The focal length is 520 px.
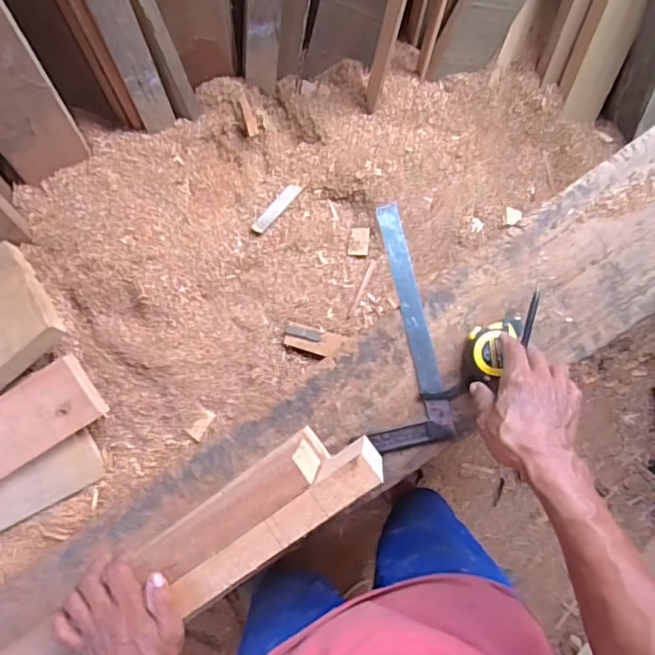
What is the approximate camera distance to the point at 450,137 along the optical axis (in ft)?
3.275

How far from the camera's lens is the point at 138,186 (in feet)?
2.876

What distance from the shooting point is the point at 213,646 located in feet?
4.325

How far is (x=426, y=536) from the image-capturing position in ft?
2.360

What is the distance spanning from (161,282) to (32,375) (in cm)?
23.3

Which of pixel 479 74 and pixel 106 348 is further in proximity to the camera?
pixel 479 74

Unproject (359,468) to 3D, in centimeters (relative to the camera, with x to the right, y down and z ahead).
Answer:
(3.4, 14.9, 55.4)

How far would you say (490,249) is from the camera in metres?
0.660

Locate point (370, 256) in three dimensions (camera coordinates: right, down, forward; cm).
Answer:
(7.6, -12.4, 91.7)

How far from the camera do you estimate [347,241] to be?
92.4cm

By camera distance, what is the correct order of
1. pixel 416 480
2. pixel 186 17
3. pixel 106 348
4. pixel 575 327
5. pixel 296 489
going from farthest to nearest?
pixel 416 480 → pixel 106 348 → pixel 186 17 → pixel 575 327 → pixel 296 489

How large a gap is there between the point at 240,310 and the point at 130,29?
1.403 ft

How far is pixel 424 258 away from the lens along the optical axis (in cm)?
92.9

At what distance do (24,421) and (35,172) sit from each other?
39.0 cm

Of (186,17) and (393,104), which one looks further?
(393,104)

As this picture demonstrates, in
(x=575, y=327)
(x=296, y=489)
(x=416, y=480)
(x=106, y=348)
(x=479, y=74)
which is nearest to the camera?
(x=296, y=489)

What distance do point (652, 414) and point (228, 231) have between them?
3.341 ft

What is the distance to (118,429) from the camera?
0.860m

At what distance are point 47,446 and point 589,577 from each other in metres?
0.750

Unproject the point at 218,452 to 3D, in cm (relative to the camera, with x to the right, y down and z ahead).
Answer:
(-14.3, 16.5, 69.2)

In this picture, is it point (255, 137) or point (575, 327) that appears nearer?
point (575, 327)

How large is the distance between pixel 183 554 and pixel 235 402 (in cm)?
29.1

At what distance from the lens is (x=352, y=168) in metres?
0.899
